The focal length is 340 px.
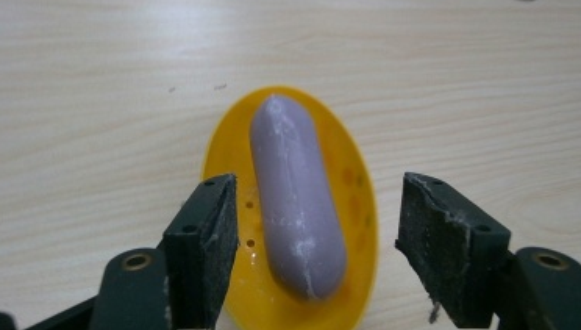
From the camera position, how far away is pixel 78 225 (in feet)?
0.580

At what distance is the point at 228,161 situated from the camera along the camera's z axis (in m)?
0.169

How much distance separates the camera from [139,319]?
0.174 feet

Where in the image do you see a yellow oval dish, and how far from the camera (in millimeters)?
(356,190), 160 millimeters

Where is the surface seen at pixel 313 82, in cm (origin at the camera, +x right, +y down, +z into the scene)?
(1.7, -6.2, 25.8)

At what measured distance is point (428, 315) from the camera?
0.180 meters

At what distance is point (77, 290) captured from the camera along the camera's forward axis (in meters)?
0.161

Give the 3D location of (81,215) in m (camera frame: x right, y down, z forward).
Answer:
(-0.112, 0.027, 0.180)

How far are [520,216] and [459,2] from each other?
0.788ft

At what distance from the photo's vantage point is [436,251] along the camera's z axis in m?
0.084

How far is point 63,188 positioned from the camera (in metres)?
0.187

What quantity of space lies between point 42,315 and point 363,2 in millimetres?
334

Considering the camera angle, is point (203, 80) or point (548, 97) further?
point (548, 97)

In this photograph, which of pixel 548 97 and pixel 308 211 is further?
pixel 548 97

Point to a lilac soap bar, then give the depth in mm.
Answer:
(292, 190), 140 mm

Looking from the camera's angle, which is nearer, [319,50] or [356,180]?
[356,180]

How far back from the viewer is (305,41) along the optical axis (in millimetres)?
281

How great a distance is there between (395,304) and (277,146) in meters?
0.109

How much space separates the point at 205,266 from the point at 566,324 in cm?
6.4
